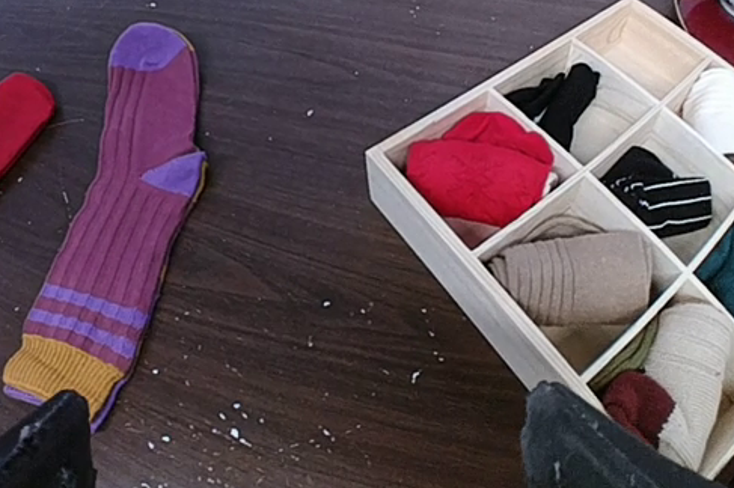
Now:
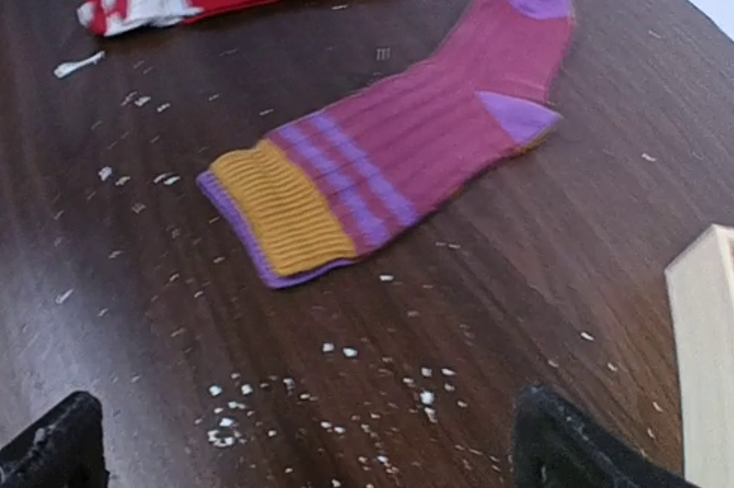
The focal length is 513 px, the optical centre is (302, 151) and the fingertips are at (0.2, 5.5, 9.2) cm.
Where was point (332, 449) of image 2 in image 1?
out of view
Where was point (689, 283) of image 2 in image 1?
[385, 201]
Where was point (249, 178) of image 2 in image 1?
[30, 369]
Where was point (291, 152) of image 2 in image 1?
[45, 329]
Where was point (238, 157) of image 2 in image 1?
[16, 359]
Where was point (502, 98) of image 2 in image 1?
[160, 169]
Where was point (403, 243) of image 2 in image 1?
[151, 337]
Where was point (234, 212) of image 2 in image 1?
[37, 399]
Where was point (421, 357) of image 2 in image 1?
[213, 408]
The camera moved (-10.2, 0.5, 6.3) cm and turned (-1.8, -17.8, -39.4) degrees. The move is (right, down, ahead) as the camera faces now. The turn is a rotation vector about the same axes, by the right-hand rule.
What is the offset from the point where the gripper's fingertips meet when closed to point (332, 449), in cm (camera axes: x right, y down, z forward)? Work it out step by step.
Same point in image 1: out of view, so can't triangulate
Depth: about 18.6 cm
Right of the camera: about 1.2 cm
Down from the camera: about 12.3 cm
From the fingertips = (right, down, depth) - fingertips = (1.2, 12.3, 18.6) - (0.2, 5.5, 9.2) = (1.0, 6.8, 9.4) cm
Would the fingertips close on that exact spot? no
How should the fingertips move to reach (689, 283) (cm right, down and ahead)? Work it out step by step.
Same point in image 1: (385, 201)
Lens distortion: too large to triangulate
Depth: about 21.6 cm
Right of the camera: about 20.9 cm
Down from the camera: about 7.2 cm
From the fingertips = (right, down, depth) - fingertips = (20.9, 7.2, 21.6) - (0.2, 5.5, 9.2) = (20.7, 1.7, 12.4) cm
Would the fingertips close on that exact spot? no
